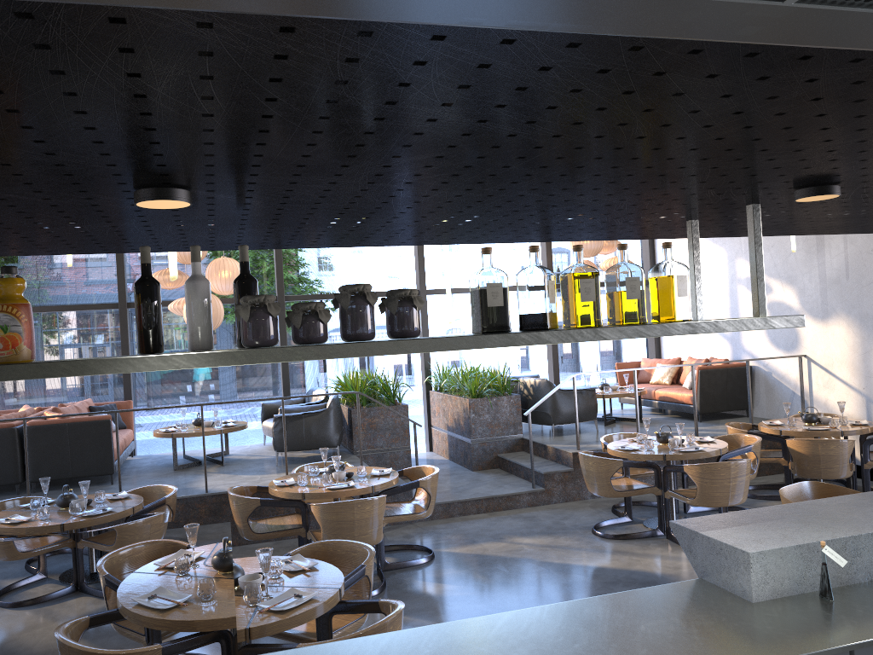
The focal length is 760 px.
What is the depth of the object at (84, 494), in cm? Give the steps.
Endpoints: (84, 480), (84, 507)
True span ≈ 20.7 cm
Apparent span = 507 - 480 = 27 px
Distance = focal length × true span / apparent span = 760 × 20.7 / 27 = 582.7 cm
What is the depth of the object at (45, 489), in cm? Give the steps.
Endpoints: (45, 476), (45, 505)
True span ≈ 22.6 cm
Apparent span = 505 - 476 = 29 px
Distance = focal length × true span / apparent span = 760 × 22.6 / 29 = 592.3 cm
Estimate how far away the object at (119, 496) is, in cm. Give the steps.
Endpoints: (106, 498), (131, 495)
True span ≈ 20.7 cm
Apparent span = √((131 - 106)² + (498 - 495)²) = 25 px
Distance = focal length × true span / apparent span = 760 × 20.7 / 25 = 629.3 cm
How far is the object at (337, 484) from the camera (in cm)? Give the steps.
Endpoints: (323, 487), (355, 483)
True span ≈ 25.2 cm
Apparent span = √((355 - 323)² + (487 - 483)²) = 32 px
Distance = focal length × true span / apparent span = 760 × 25.2 / 32 = 598.5 cm
